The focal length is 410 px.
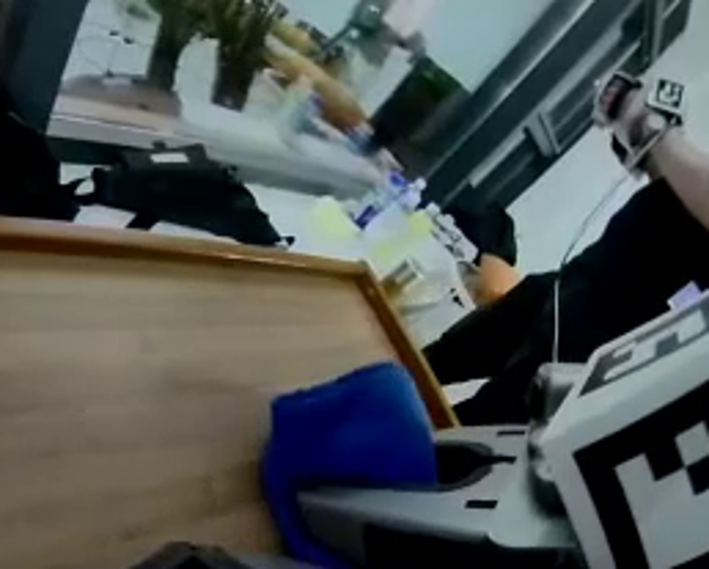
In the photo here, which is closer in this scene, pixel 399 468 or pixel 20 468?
pixel 20 468

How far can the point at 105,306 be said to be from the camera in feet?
0.58

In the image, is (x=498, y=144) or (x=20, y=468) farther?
(x=498, y=144)

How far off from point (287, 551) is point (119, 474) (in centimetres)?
9.1

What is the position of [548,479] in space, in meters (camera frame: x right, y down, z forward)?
(0.068, 0.061, 0.134)

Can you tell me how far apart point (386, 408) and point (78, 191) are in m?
0.63

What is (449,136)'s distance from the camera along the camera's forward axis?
179.4 centimetres

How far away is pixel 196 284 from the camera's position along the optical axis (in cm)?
23.2

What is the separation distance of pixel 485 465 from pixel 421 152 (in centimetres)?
178.6

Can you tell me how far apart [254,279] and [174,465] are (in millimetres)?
145

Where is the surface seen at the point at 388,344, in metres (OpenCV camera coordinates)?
(0.029, 0.049, 0.352)

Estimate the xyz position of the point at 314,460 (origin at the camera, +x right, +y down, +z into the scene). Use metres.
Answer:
(-0.014, 0.078, 0.179)

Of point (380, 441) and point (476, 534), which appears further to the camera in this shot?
point (380, 441)

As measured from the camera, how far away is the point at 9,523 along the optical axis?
93 millimetres

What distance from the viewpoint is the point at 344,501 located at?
16.6 cm

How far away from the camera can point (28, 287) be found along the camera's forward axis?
0.15 meters

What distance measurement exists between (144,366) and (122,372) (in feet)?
0.04

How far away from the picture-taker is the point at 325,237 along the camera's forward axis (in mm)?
1094

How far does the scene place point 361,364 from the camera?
1.009ft

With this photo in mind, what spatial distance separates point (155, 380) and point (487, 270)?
5.888 feet

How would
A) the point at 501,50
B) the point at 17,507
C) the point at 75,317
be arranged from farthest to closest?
the point at 501,50 > the point at 75,317 > the point at 17,507

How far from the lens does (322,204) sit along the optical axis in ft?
3.89

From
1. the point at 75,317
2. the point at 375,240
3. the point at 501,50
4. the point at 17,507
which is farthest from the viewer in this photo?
the point at 501,50
